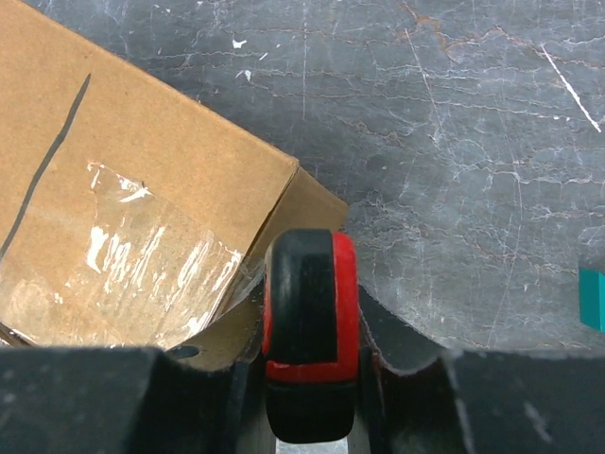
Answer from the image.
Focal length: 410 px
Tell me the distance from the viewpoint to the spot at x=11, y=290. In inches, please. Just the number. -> 6.1
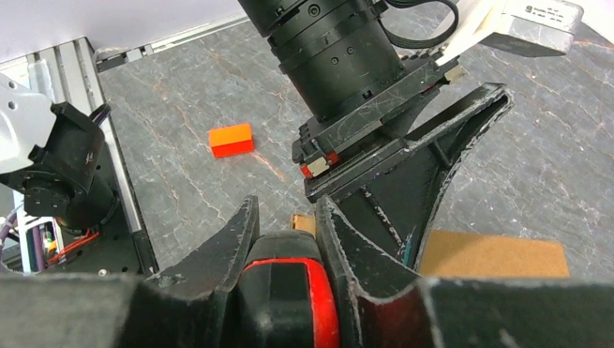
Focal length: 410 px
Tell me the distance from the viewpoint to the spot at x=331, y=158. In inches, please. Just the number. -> 8.0
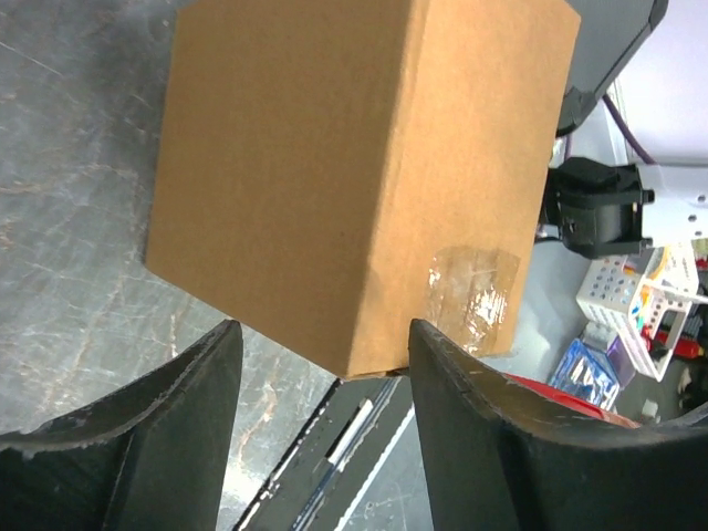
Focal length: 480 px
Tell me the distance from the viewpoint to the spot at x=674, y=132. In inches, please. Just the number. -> 28.9
